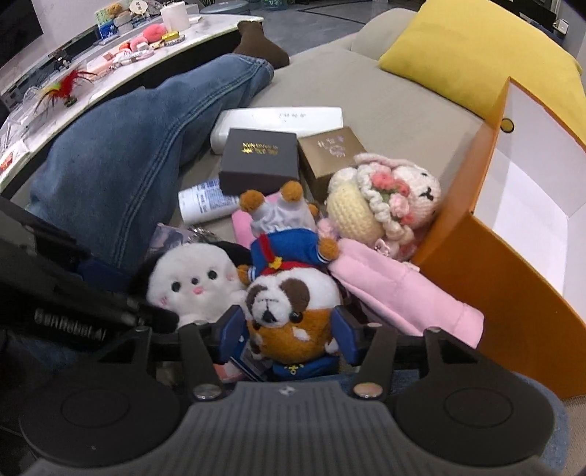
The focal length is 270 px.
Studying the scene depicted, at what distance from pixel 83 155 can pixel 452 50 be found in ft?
1.817

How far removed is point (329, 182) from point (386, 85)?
0.968ft

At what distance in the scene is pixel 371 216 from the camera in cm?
19.2

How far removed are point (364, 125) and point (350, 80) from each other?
143 mm

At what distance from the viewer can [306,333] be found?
0.478ft

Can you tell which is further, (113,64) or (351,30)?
(351,30)

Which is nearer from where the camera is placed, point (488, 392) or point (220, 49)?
point (488, 392)

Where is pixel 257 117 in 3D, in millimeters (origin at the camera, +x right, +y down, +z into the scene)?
(-46, -164, 304)

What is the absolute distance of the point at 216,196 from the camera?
0.266 meters

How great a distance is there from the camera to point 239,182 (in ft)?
0.824

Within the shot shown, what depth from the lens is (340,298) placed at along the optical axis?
159mm

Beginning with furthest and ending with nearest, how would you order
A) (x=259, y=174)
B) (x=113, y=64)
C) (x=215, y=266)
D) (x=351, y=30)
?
1. (x=351, y=30)
2. (x=113, y=64)
3. (x=259, y=174)
4. (x=215, y=266)

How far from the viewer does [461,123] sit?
34.0 cm

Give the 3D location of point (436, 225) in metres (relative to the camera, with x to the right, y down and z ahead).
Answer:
(0.118, -0.022, 0.204)

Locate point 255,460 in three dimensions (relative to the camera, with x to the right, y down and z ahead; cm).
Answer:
(-0.7, 3.6, 3.6)

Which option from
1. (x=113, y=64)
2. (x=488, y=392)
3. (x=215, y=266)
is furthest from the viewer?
(x=113, y=64)

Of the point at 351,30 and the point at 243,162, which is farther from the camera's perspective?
the point at 351,30

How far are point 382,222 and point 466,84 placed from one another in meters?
0.364

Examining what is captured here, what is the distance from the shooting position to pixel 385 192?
7.43 inches

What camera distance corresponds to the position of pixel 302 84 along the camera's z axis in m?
0.394

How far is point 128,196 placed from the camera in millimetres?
232

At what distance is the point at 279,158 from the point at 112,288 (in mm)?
198

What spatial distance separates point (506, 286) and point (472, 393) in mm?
124
